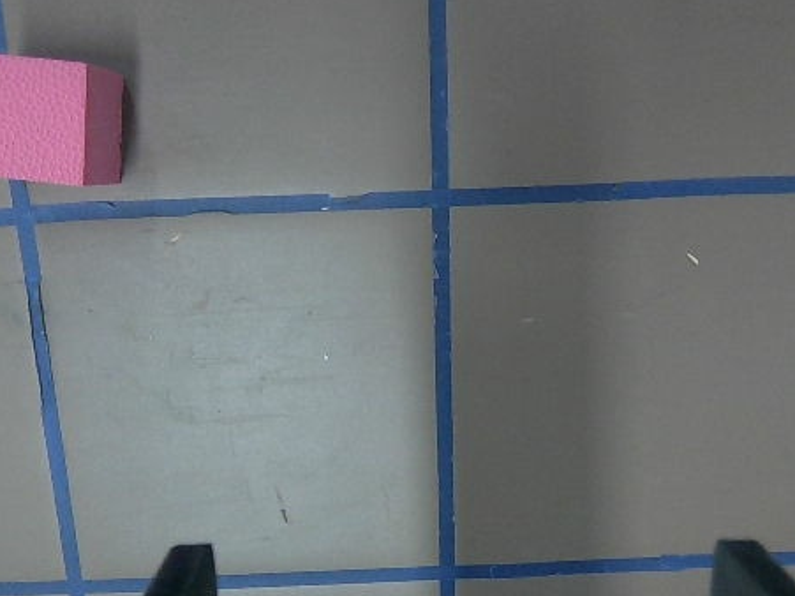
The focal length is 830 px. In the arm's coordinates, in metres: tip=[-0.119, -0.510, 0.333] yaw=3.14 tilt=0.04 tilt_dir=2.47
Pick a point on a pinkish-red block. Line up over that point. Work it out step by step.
Pinkish-red block: pixel (43, 119)
Where the gripper would land: (417, 287)
Offset right in the picture ≈ -0.184 m
Offset up in the picture ≈ 0.098 m
Picture right, in the arm's axes = (cos(yaw), sin(yaw)) = (cos(3.14), sin(3.14)) = (-1.000, 0.002)
Picture up, in the arm's axes = (-sin(yaw), cos(yaw)) = (-0.002, -1.000)
Move = offset right × picture right + offset up × picture up = -0.184 × (-1.000, 0.002) + 0.098 × (-0.002, -1.000) = (0.184, -0.098) m
New position = tip + move = (-0.119, -0.510) + (0.184, -0.098) = (0.065, -0.608) m
Distance to move = √(0.184² + (-0.098)²) = 0.208 m
Lined up before moving (within 0.02 m)? 0.208 ≥ 0.02, so no
